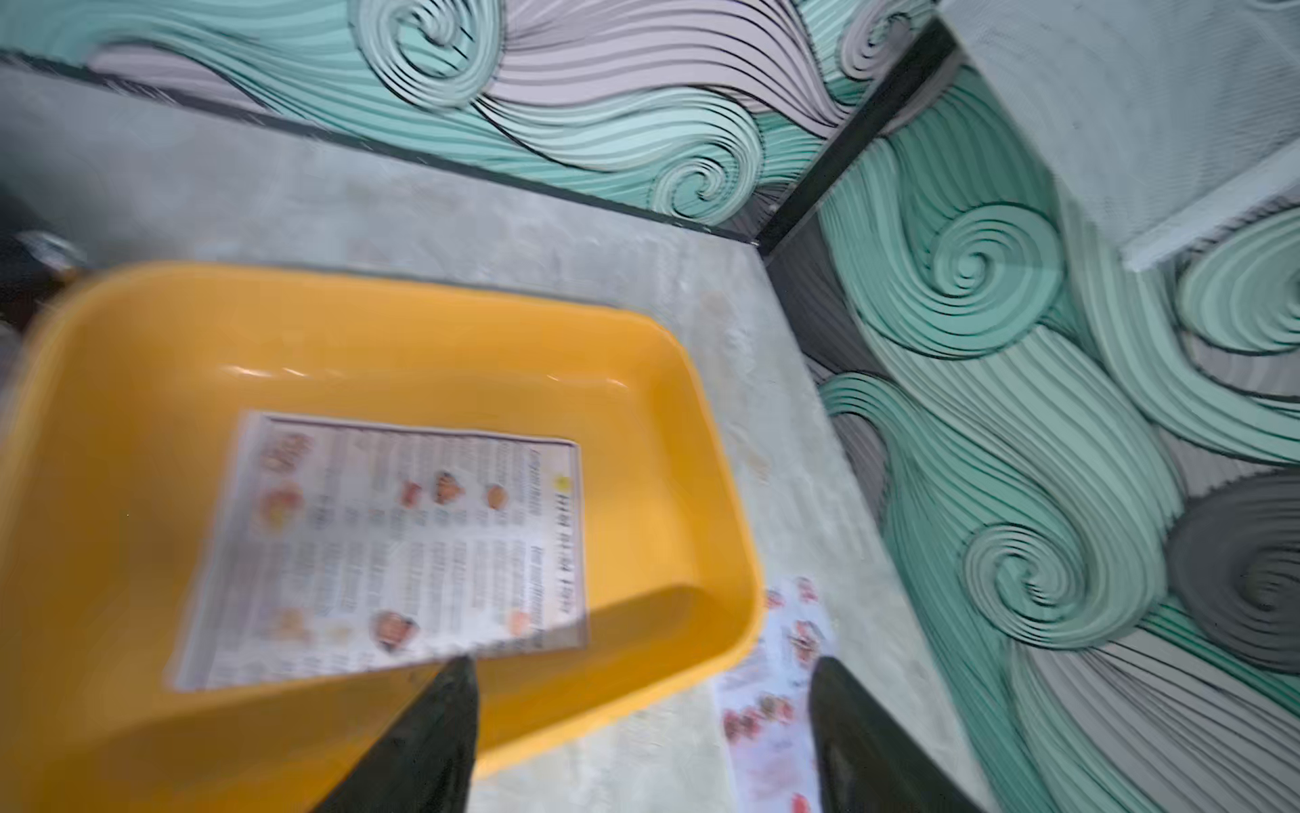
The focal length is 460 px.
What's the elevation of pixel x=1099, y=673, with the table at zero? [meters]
0.101 metres.
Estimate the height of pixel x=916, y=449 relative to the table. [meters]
0.051 metres.
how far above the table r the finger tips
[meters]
0.225 metres.
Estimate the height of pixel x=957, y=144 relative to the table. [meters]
0.233 metres.
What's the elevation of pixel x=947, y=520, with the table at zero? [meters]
0.045 metres.
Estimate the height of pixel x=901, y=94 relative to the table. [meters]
0.222 metres.
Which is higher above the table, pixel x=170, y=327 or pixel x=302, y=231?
Pixel x=170, y=327.
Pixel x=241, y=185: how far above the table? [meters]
0.000 metres.
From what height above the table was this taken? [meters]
0.321 metres.
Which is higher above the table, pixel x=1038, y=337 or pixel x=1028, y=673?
Pixel x=1038, y=337.
